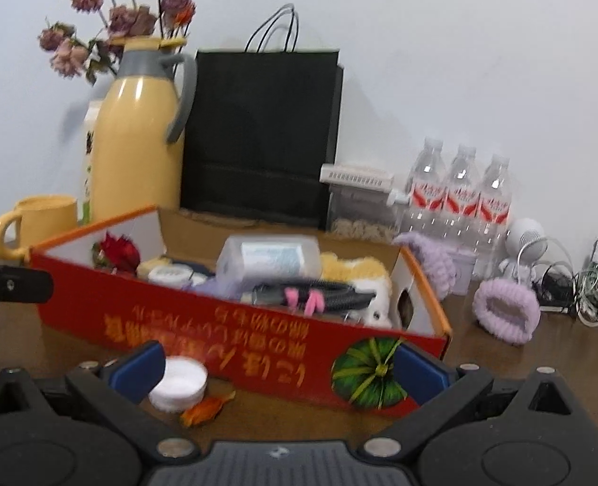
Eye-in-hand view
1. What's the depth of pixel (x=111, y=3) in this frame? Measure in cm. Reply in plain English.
From where the picture was taken, pixel (x=111, y=3) is about 62.2 cm away.
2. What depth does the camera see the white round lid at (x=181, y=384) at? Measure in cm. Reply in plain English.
The white round lid at (x=181, y=384) has a depth from the camera of 20.1 cm.
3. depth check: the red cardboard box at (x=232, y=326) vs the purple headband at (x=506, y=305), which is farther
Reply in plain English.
Of the red cardboard box at (x=232, y=326) and the purple headband at (x=506, y=305), the one sitting further away is the purple headband.
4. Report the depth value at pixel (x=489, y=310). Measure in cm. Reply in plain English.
The distance between the lens and pixel (x=489, y=310) is 37.2 cm.
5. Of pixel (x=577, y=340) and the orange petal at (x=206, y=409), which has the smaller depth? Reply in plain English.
Looking at pixel (x=577, y=340) and the orange petal at (x=206, y=409), what sits nearer the lens is the orange petal at (x=206, y=409).
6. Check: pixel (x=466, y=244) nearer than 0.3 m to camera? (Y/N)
N
